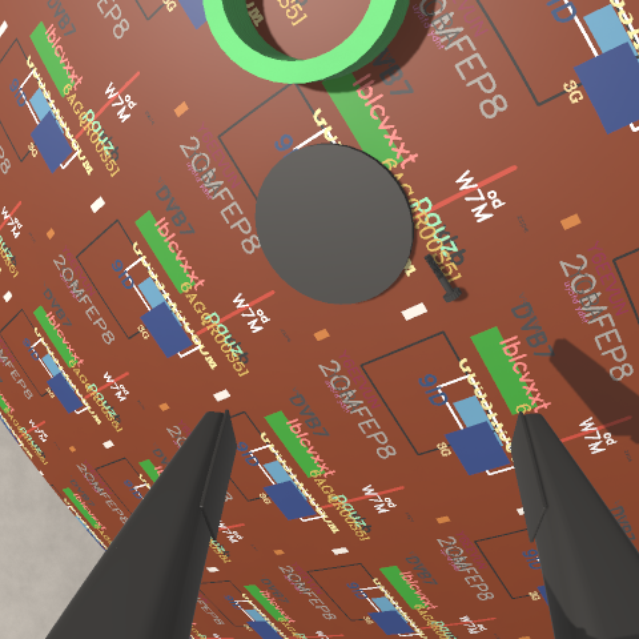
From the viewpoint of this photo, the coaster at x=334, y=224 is 288 millimeters away.
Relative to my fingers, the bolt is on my right.
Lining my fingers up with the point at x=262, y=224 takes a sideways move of 61 millimeters left.
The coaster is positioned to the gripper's left.
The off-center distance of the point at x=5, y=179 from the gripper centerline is 274 millimeters left.
